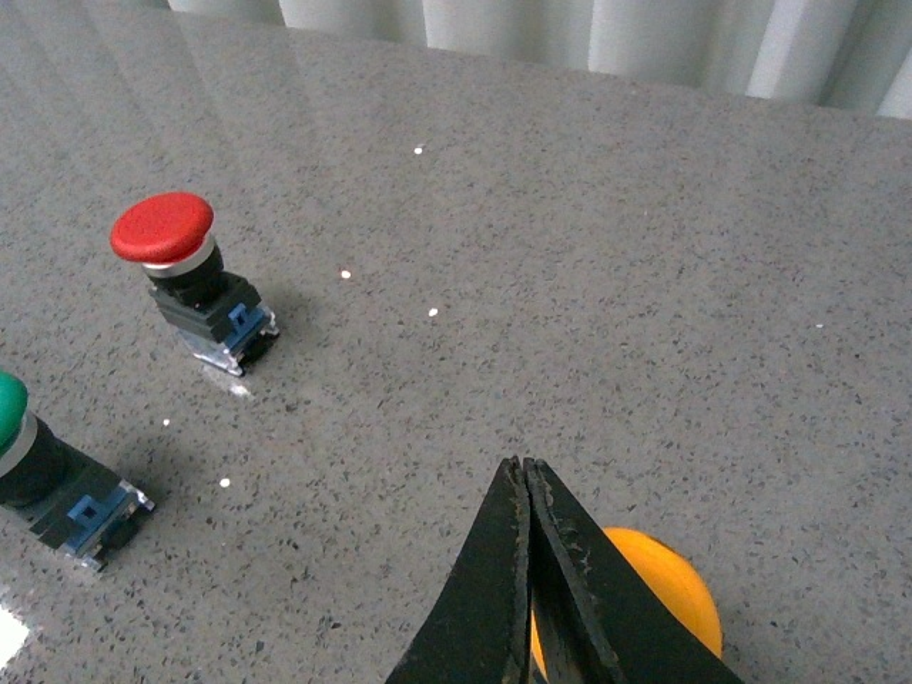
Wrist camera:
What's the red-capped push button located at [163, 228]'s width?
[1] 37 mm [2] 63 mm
[1]
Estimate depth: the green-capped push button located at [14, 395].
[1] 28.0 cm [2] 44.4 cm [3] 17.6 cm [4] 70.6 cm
[3]
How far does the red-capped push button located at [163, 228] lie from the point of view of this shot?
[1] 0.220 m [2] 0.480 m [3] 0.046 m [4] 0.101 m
[1]
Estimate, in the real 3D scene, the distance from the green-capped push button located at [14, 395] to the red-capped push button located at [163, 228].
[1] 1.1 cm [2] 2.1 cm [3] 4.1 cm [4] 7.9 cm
[4]
